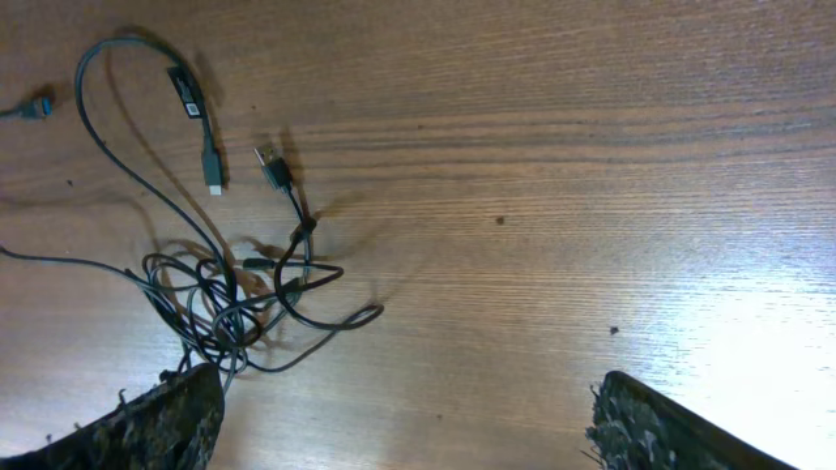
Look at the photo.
What's the depth to the small plug at (274, 165)? -> Roughly 27.9 cm
how far left or right do the fingers have to go to be in line with the small plug at (274, 165) -> 9.3 cm left
